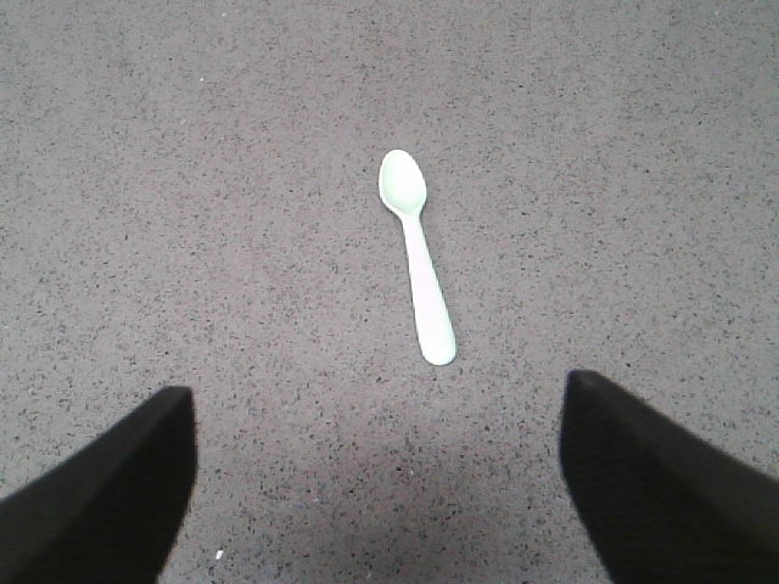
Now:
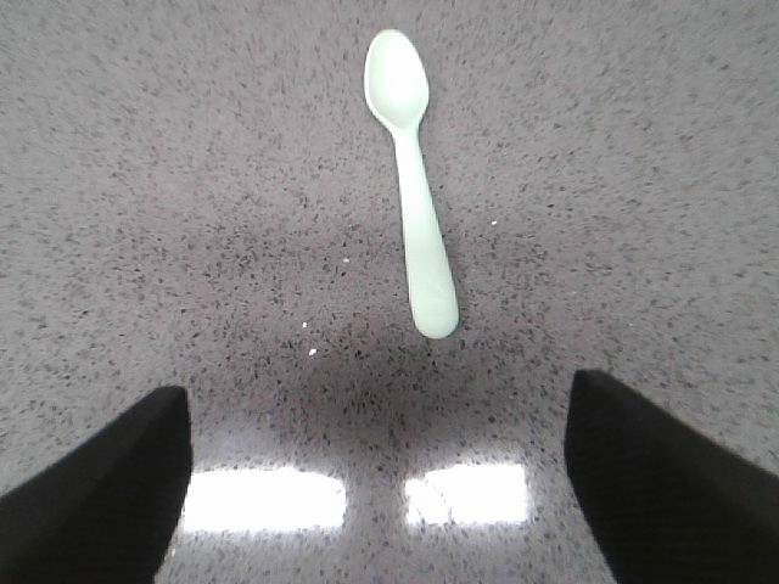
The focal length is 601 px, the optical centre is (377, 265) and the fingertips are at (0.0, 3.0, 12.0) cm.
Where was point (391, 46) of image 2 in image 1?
[398, 160]
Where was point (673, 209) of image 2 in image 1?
[617, 269]
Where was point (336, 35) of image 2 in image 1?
[357, 156]
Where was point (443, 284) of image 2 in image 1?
[444, 322]
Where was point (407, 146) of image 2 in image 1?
[412, 226]
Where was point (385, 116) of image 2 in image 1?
[395, 206]
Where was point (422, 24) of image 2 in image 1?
[420, 148]
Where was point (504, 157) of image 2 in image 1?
[485, 235]
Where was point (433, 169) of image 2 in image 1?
[432, 244]
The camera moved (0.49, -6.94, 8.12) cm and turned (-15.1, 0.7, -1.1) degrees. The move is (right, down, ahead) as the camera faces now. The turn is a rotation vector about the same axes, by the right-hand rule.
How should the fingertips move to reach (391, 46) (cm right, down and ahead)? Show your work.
Same point in image 1: (398, 160)
Lens distortion: small
Corrected for the turn = (398, 160) rotated by (15.1, -0.7, 1.1) degrees = (396, -15)
Disparity in y = -15 - 46 = -61 px
Pixels from centre = -15 - 265 = -280 px
Depth = (focal length * move down - pixels from centre * move ahead) / disparity = (601 * (-6.94) - (-280) * 8.12) / (-61) = (-4170.94 - (-2273.6)) / (-61) = -1897.34 / (-61) = 31.1 cm
Right of the camera = (x - centre x) * depth / focal length = (391 - 377) * 31.1 / 601 = 0.7 cm
Down from the camera = (y - centre y) * depth / focal length = (46 - 265) * 31.1 / 601 = -11.3 cm
From the fingertips = (right, down, depth) - fingertips = (0.7, -11.3, 31.1) - (0.0, 3.0, 12.0) = (0.7, -14.3, 19.1) cm
Would closing now pinch that exact spot? no
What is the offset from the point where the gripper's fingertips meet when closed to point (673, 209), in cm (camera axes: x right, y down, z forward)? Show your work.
Same point in image 1: (617, 269)
Lens distortion: small
Corrected for the turn = (617, 269) rotated by (15.1, -0.7, 1.1) degrees = (618, 112)
Disparity in y = 112 - 209 = -97 px
Pixels from centre = 112 - 265 = -153 px
Depth = (focal length * move down - pixels from centre * move ahead) / disparity = (601 * (-6.94) - (-153) * 8.12) / (-97) = (-4170.94 - (-1242.36)) / (-97) = -2928.58 / (-97) = 30.2 cm
Right of the camera ≈ 14.7 cm
Down from the camera ≈ -2.8 cm
From the fingertips = (right, down, depth) - fingertips = (14.7, -2.8, 30.2) - (0.0, 3.0, 12.0) = (14.7, -5.8, 18.2) cm
Would closing now pinch that exact spot? no
